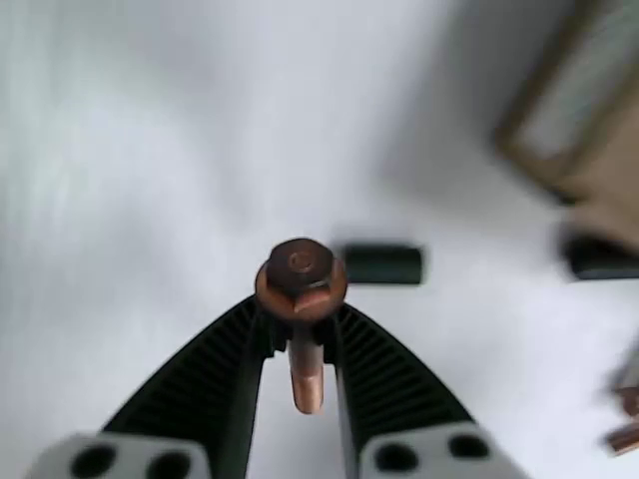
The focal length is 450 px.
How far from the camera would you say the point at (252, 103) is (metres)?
Approximately 0.177 metres.

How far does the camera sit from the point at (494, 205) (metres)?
Approximately 0.197 metres.

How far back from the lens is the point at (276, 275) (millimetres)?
Approximately 113 millimetres.

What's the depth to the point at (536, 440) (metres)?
Approximately 0.245 metres.

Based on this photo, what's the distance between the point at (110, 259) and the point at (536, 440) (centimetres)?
Approximately 23.7 centimetres.

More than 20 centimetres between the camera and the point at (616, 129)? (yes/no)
No.

